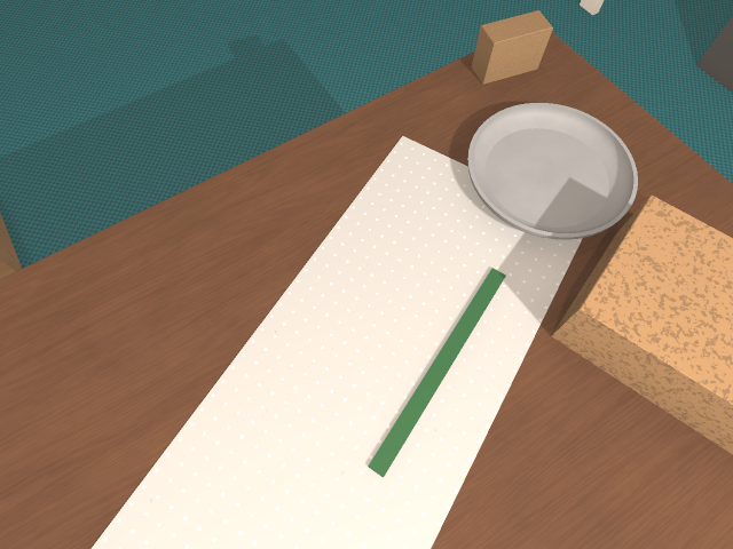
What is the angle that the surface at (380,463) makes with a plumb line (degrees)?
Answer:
90°
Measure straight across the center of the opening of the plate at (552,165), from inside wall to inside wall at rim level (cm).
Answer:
16.0 cm
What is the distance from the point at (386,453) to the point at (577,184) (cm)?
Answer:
32.9 cm
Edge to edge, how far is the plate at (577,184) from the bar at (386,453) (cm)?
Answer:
4.5 cm
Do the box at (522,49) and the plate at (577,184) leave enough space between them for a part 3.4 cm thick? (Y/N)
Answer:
Y
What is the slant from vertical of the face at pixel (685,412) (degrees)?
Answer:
0°
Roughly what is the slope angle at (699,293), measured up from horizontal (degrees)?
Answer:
0°
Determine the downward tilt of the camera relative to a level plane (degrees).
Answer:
64°
